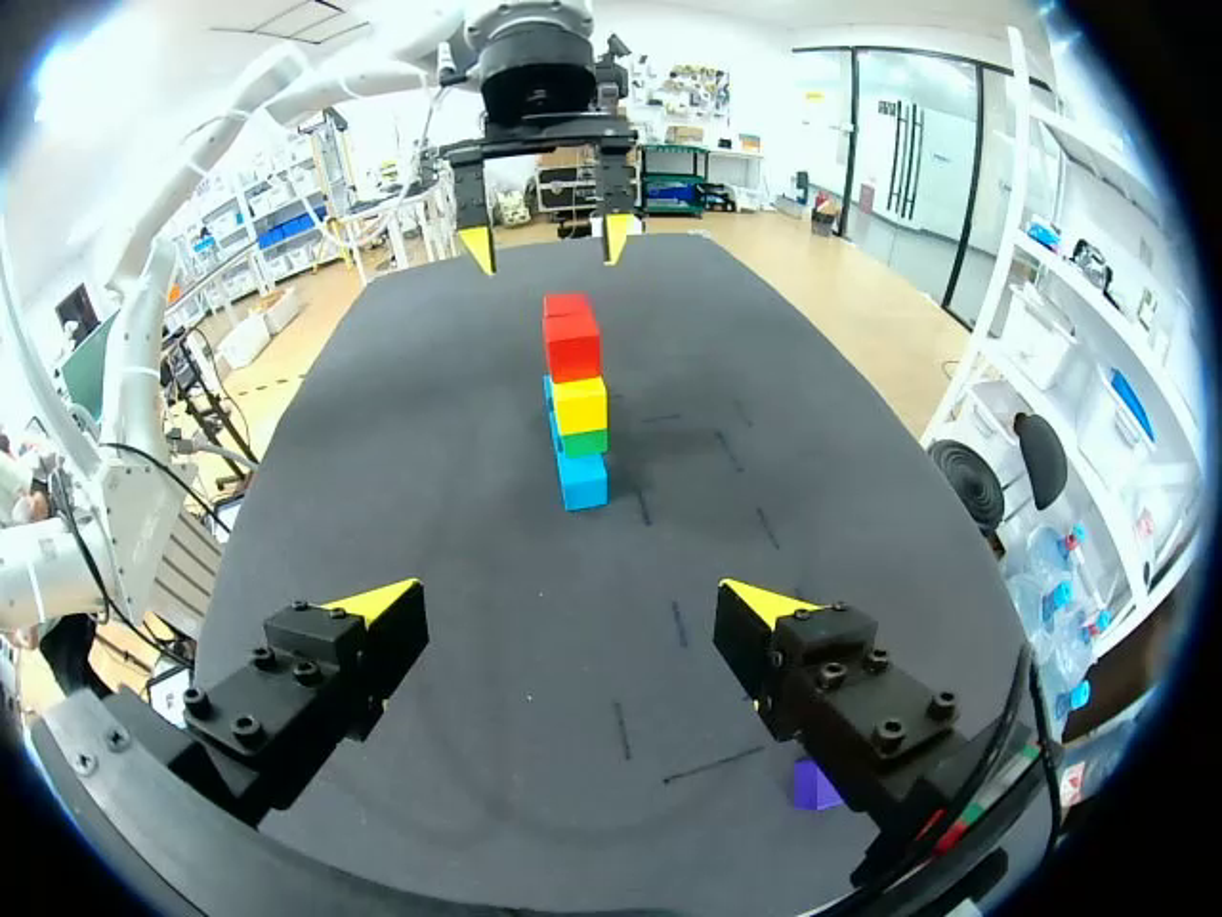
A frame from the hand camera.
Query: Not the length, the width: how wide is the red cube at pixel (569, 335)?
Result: around 3.0 cm
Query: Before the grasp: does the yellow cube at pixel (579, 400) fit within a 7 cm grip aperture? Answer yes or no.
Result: yes
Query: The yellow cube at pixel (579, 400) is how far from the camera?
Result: around 23.4 cm
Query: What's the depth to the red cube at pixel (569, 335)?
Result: around 22.1 cm
